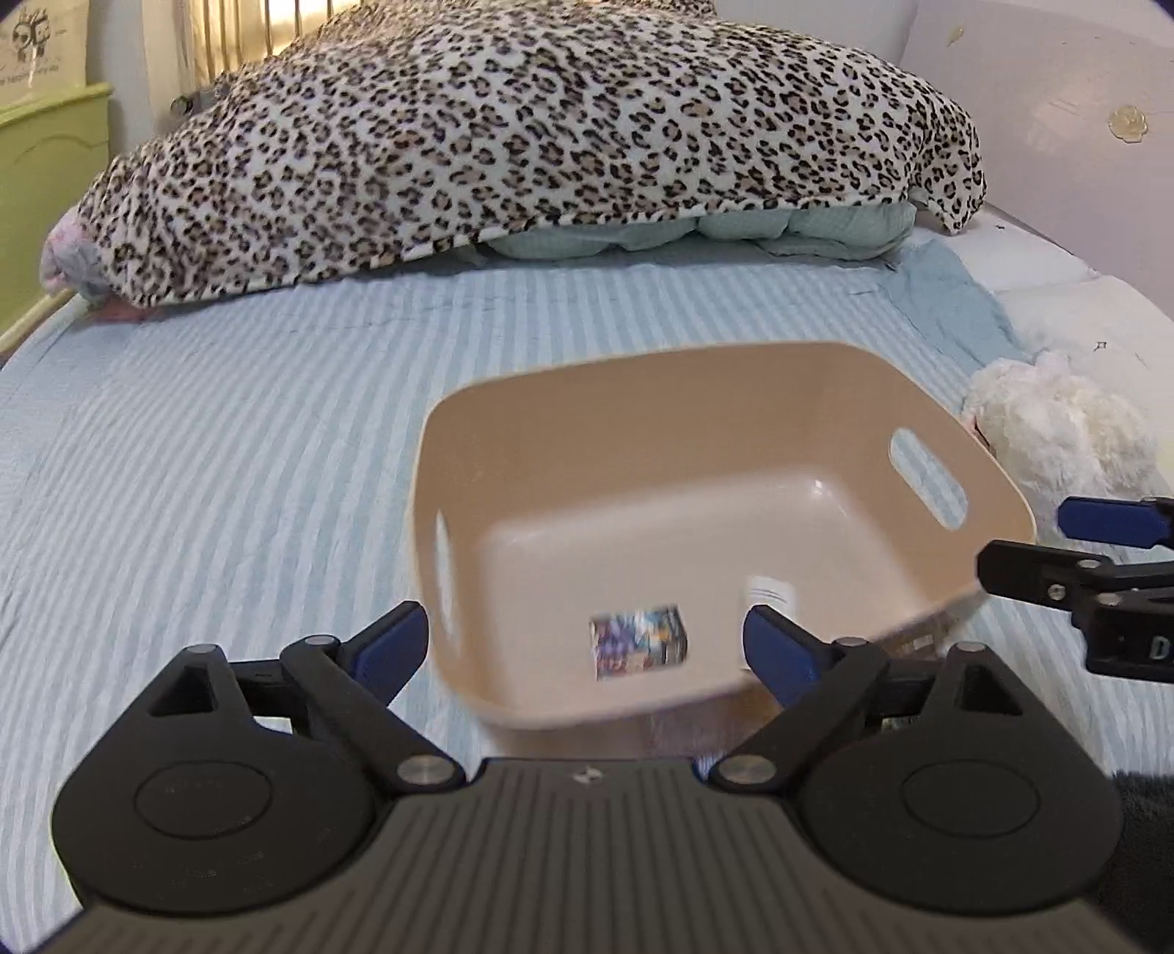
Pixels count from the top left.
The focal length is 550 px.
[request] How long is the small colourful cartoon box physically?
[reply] 5.5 centimetres
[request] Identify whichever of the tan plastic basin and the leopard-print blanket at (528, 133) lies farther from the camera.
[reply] The leopard-print blanket
